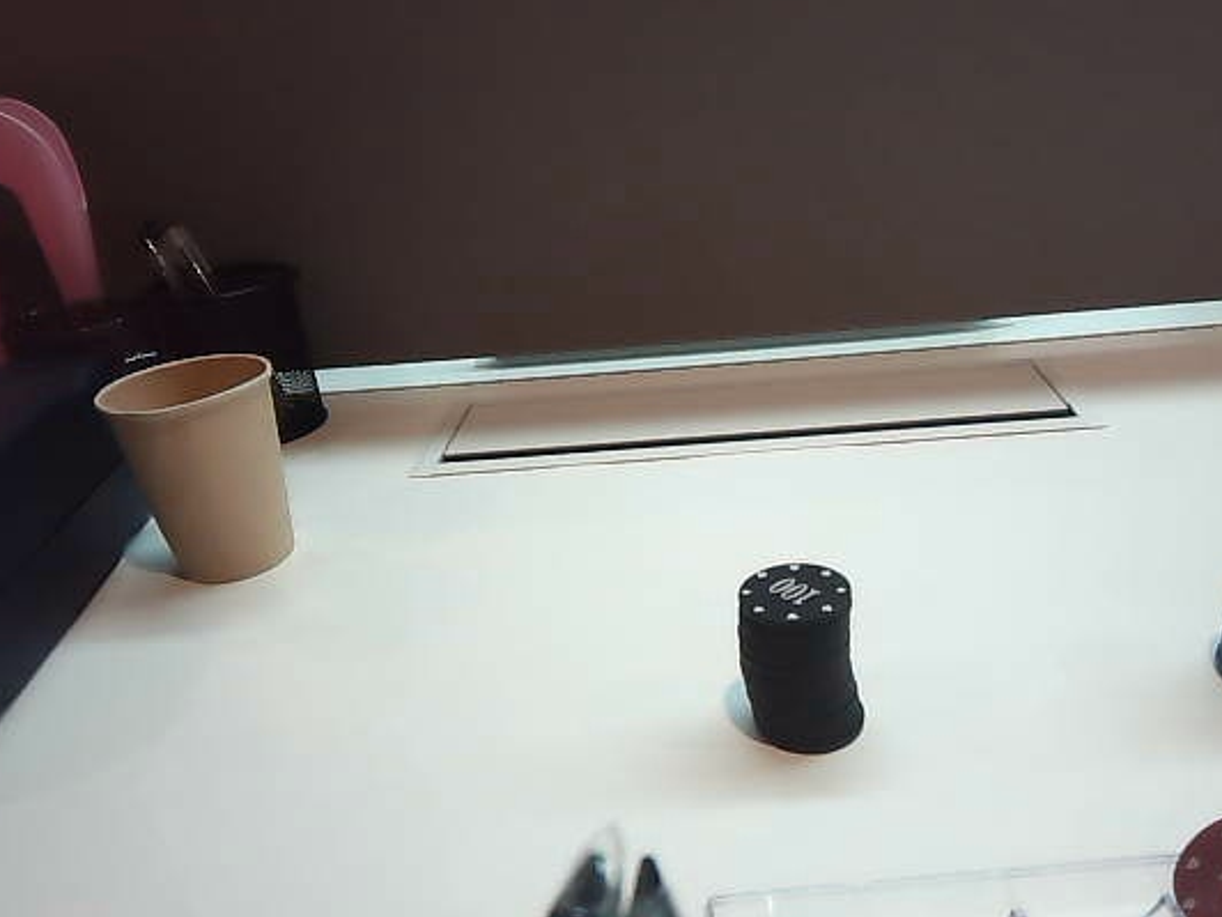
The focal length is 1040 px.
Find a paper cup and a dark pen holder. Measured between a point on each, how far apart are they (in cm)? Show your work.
Paper cup: at (189, 419), depth ≈ 45.4 cm
Dark pen holder: at (251, 316), depth ≈ 62.5 cm
Difference across the image ≈ 8.7 cm
Depth difference = 62.5 - 45.4 = 17.1 cm
Straight-line distance = √(difference across the image² + depth difference²) = √(8.7² + 17.1²) = 19.2 cm
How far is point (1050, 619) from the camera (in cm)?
41.7
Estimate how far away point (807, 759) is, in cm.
35.3
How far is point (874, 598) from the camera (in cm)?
44.0
